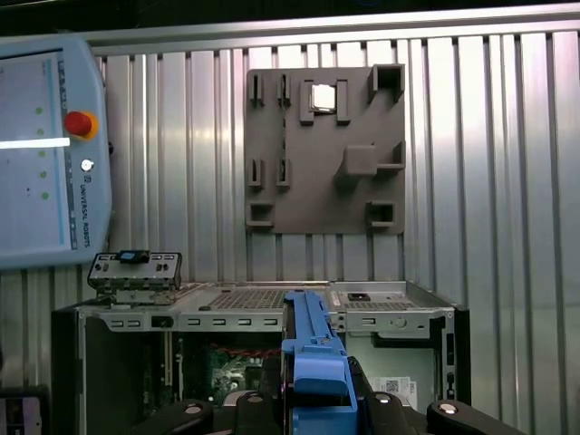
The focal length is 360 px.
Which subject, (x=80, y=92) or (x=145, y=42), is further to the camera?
(x=145, y=42)

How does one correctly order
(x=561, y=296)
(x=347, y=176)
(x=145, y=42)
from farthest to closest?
(x=145, y=42) > (x=561, y=296) > (x=347, y=176)

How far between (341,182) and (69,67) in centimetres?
37.8

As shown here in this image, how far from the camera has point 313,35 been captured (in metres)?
0.477

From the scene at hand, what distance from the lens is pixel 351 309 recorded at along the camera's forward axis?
31.4cm

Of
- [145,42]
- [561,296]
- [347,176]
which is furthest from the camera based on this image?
[145,42]

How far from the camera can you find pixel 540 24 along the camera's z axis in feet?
1.510

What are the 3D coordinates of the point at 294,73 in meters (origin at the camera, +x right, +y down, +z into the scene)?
(0.006, -0.193, 0.467)

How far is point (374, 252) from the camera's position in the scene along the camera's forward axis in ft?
1.528

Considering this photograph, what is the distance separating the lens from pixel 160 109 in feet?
1.598

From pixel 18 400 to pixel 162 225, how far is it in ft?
1.005

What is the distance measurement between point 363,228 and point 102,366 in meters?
0.331

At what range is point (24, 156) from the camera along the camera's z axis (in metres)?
0.465

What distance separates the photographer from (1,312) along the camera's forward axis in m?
0.496

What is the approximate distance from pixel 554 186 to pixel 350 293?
0.977ft

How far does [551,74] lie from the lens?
46.0 centimetres

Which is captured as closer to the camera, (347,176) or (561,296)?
(347,176)

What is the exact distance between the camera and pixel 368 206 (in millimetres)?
456

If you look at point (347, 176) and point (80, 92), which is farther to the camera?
point (80, 92)

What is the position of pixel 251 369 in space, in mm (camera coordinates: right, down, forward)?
(-49, 189, 457)

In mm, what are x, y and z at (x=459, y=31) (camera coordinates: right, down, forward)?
(223, -251, 466)

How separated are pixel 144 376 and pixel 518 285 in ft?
1.634

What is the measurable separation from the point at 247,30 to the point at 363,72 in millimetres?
168
